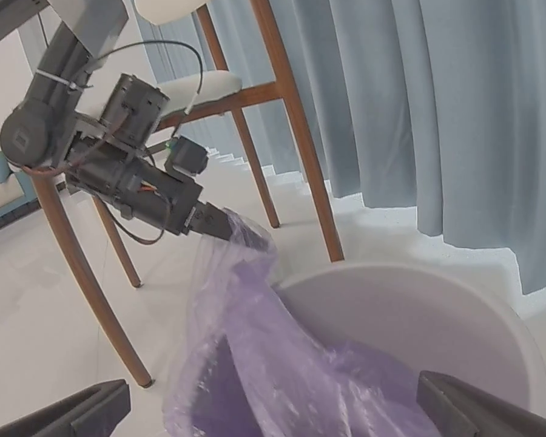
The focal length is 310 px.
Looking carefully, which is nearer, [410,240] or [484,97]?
[484,97]

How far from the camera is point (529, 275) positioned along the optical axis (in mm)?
395

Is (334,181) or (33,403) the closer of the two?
(33,403)

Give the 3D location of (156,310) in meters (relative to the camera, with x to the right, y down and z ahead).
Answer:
(-0.276, 0.216, 0.702)

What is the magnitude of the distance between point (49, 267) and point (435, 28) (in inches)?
60.65

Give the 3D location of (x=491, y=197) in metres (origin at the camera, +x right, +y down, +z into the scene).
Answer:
(0.385, -0.040, 0.485)

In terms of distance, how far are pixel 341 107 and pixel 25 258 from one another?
1.74m

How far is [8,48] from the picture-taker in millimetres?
2321

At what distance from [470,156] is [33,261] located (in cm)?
179.4

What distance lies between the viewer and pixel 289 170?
4.060 feet

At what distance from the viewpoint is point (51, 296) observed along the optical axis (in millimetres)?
938

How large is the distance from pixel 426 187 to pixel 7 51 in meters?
3.78

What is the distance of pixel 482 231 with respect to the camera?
519 millimetres

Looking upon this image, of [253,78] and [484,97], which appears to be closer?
[484,97]

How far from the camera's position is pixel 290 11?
76.7 cm

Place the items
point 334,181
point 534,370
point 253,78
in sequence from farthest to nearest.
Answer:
point 253,78 → point 334,181 → point 534,370

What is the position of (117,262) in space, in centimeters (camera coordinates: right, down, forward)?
(-53.0, 14.7, 100.2)

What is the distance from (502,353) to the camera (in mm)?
159

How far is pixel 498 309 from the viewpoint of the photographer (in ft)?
0.57

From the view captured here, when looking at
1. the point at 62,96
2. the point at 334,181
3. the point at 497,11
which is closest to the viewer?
the point at 62,96

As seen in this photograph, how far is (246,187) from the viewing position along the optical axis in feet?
4.25

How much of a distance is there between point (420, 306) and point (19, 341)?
1056 mm

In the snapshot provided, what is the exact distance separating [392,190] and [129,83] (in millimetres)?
625
